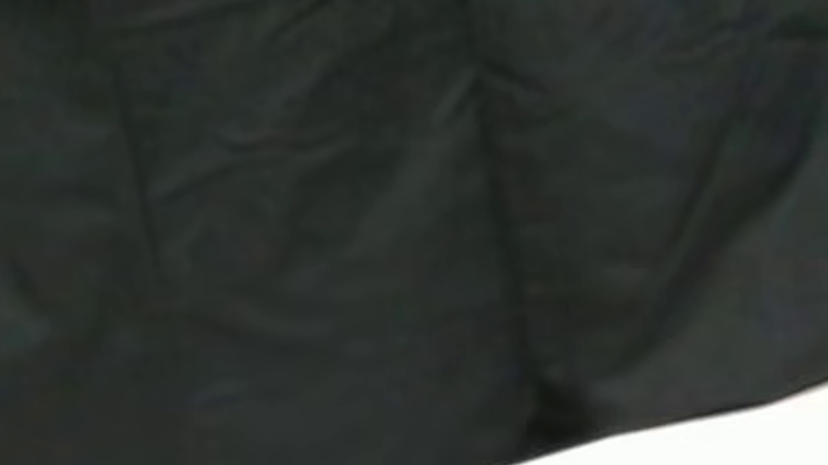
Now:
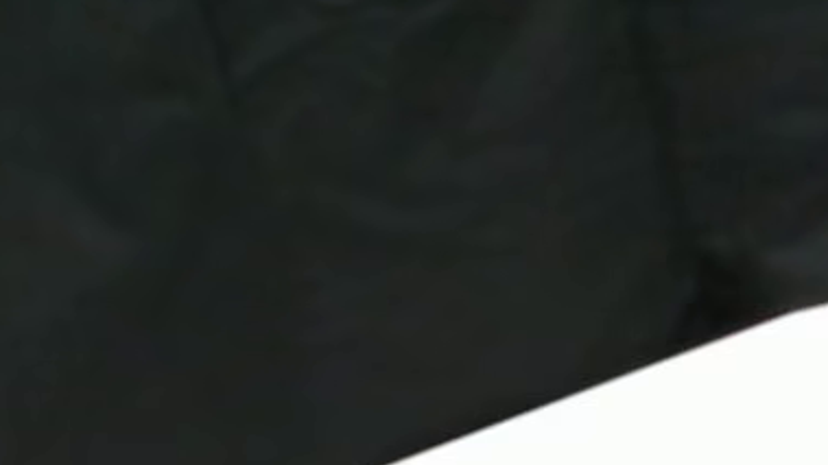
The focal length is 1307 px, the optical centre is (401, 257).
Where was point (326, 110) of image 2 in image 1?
[225, 229]
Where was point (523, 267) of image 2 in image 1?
[383, 378]
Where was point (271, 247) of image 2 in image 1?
[168, 342]
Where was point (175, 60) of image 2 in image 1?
[102, 176]
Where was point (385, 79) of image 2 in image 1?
[277, 208]
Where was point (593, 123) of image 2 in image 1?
[450, 261]
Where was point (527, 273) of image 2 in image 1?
[387, 384]
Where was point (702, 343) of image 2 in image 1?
[535, 459]
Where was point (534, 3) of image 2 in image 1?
[406, 157]
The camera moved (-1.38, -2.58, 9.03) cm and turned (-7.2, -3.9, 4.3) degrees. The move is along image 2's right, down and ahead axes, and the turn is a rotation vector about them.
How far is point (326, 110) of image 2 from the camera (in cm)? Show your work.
Match in image 1: (225, 229)
Lens distortion: small
Without the rotation = (225, 229) rotated by (7.2, 3.9, -4.3) degrees = (306, 74)
Disparity in y = 74 - 110 = -36 px
Pixels from centre = 74 - 257 = -183 px
Depth = (focal length × move down - pixels from centre × move ahead) / disparity = (1307 × (-2.58) - (-183) × 9.03) / (-36) = (-3372.06 - (-1652.49)) / (-36) = -1719.57 / (-36) = 47.8 cm
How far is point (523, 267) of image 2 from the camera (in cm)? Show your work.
Match in image 1: (383, 378)
Lens distortion: small
Without the rotation = (383, 378) rotated by (7.2, 3.9, -4.3) degrees = (475, 211)
Disparity in y = 211 - 267 = -56 px
Pixels from centre = 211 - 257 = -46 px
Depth = (focal length × move down - pixels from centre × move ahead) / disparity = (1307 × (-2.58) - (-46) × 9.03) / (-56) = (-3372.06 - (-415.38)) / (-56) = -2956.68 / (-56) = 52.8 cm
